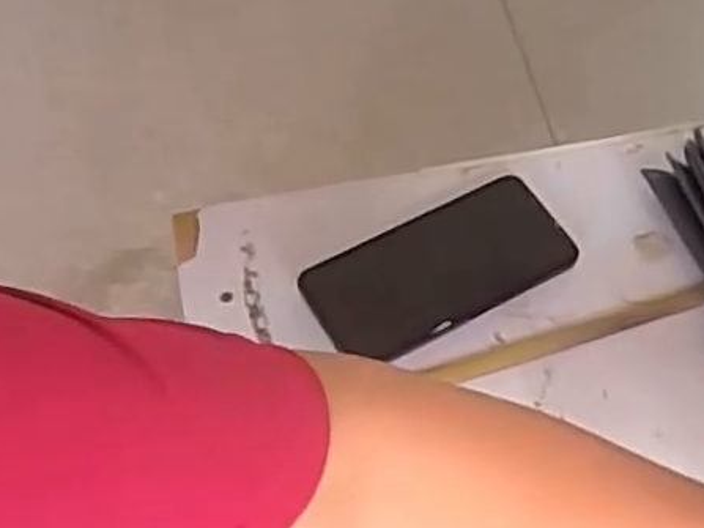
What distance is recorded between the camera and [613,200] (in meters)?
0.648

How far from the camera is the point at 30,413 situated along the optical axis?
27.6cm

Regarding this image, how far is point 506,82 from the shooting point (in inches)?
102.60

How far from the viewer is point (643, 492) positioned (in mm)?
365

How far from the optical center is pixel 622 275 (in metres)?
0.618

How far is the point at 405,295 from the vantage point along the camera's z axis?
59.4 centimetres

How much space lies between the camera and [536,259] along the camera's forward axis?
24.16 inches

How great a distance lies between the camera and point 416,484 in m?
0.337

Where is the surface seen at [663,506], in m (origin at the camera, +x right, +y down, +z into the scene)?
(0.122, 0.095, 0.367)

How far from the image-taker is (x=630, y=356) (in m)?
0.583

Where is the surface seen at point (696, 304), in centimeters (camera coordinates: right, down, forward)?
(21.5, 2.7, 60.0)

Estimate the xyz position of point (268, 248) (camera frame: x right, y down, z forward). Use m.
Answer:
(-0.053, -0.008, 0.635)
